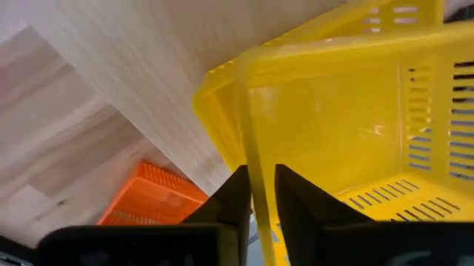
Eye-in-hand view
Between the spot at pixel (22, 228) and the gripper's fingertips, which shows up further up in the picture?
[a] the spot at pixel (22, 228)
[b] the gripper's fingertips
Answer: b
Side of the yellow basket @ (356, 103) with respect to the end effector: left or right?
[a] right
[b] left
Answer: a
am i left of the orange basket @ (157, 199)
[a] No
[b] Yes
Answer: a
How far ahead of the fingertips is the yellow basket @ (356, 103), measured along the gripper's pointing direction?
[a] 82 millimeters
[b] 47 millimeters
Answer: a
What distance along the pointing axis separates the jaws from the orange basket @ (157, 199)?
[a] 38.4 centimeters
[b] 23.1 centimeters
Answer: b
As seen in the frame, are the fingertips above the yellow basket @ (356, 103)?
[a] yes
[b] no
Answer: b
